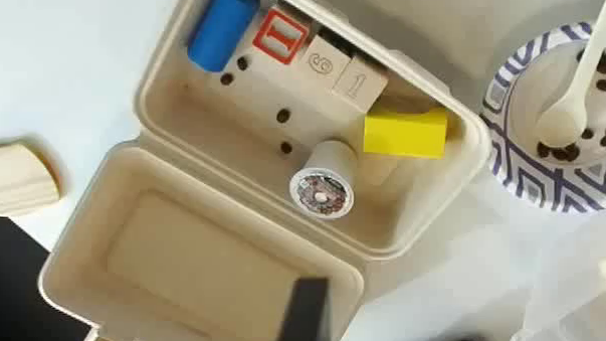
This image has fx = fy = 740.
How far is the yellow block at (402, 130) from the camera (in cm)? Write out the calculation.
Real span ≈ 6.0 cm
Endpoints: (363, 129), (445, 133)
Apparent span = √((445 - 363)² + (133 - 129)²) = 82 px
Depth = focal length × real span / apparent span = 740 × 6.0 / 82 = 54.1 cm
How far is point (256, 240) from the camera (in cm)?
61.5
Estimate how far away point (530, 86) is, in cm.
55.2
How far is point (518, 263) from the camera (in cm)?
64.5
